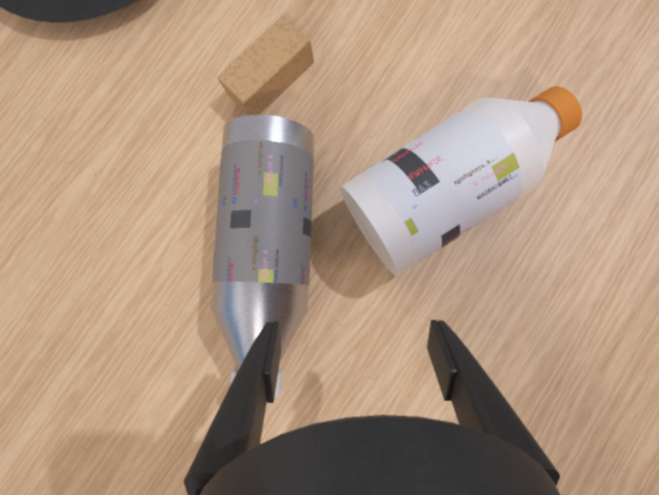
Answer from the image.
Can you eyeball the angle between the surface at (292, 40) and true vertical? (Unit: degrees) 90 deg
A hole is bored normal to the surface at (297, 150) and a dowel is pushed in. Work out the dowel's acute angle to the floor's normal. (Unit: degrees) 49 deg
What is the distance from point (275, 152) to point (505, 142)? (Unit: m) 0.12 m
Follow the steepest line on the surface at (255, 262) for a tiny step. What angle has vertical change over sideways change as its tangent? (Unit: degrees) 7 deg
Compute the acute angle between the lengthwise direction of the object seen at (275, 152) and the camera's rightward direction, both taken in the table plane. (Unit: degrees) 88 deg
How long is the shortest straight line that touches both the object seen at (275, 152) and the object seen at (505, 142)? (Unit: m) 0.02 m
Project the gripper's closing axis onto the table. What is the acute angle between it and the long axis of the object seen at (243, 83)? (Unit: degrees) 44 deg
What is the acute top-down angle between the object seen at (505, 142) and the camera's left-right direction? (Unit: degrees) 32 deg
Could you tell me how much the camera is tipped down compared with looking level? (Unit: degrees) 81 deg
